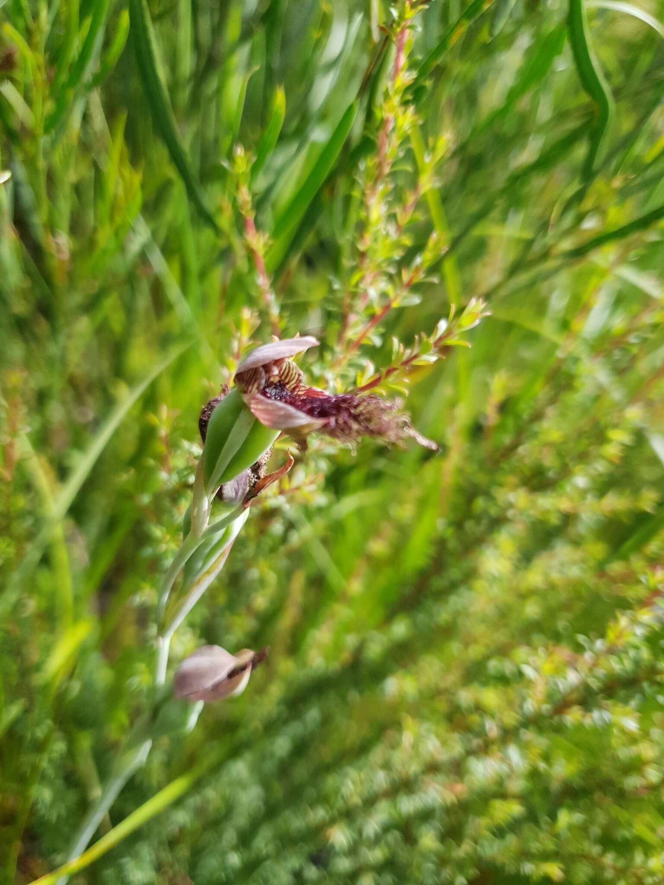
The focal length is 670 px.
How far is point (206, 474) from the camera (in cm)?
10.2
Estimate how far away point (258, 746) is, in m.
0.203
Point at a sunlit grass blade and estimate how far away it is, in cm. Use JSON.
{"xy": [270, 132], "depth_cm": 13.5}
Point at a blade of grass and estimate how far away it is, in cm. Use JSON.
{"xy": [308, 190], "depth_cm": 14.6}
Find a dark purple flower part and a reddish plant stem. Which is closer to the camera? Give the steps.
Dark purple flower part: pixel (314, 403), depth ≈ 11.0 cm
Reddish plant stem: pixel (262, 273), depth ≈ 13.8 cm
Comparison: 11.0 < 13.8
Closer to the camera: dark purple flower part
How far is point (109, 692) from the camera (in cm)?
21.0
